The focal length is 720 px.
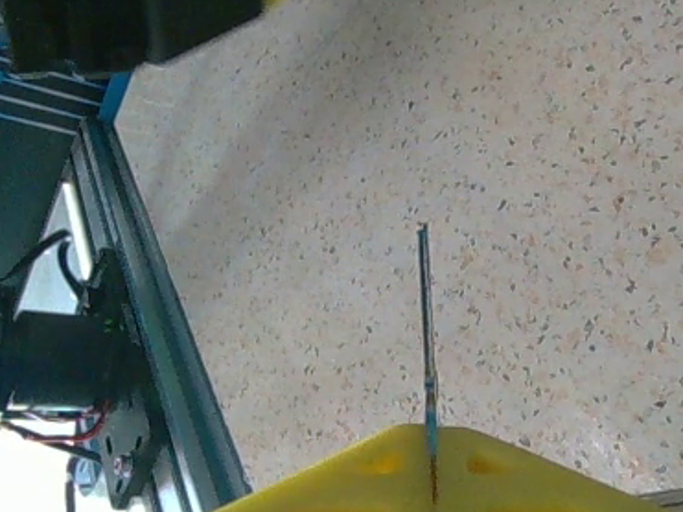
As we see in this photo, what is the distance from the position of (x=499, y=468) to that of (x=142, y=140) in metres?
0.545

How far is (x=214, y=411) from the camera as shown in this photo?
403 mm

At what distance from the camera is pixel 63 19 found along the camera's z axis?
0.206 metres

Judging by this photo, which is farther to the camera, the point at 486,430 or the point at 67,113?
the point at 67,113

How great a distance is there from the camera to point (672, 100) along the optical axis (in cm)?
19.2

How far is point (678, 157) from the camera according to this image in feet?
0.617

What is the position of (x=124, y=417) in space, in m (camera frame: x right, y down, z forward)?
(-0.135, 0.100, 0.480)

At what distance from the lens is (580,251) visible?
212 millimetres

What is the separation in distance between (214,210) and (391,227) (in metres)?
0.179

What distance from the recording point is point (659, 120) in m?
0.195

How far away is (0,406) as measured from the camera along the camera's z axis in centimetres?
46.2

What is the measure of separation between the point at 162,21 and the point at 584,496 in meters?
0.181

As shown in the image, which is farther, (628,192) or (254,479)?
(254,479)

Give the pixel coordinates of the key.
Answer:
(424, 337)

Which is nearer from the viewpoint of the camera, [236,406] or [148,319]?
[236,406]

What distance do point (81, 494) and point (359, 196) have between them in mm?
353

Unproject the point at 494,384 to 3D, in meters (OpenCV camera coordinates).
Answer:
(0.050, 0.042, 0.235)

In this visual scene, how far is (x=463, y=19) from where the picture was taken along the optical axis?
10.80 inches
